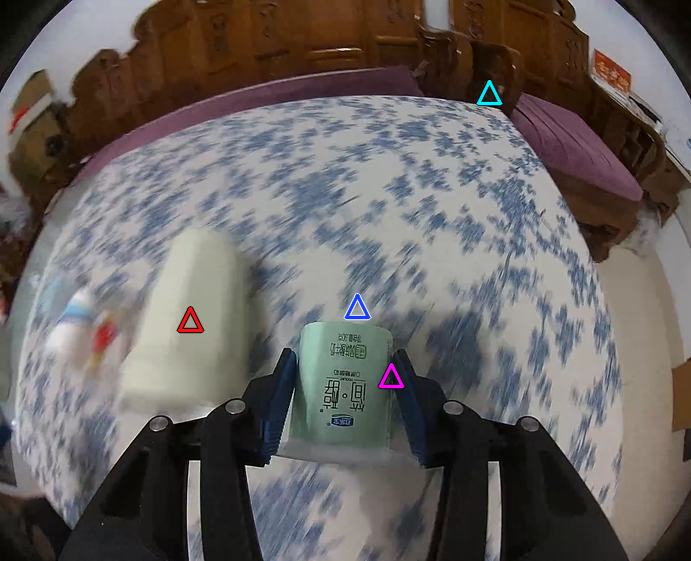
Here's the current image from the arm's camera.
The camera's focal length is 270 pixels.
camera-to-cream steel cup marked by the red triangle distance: 5.4in
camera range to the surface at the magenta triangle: 4.5in
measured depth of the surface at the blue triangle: 8.6in
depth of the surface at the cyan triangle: 17.9in
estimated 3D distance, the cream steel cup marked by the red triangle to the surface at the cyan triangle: 30.1in
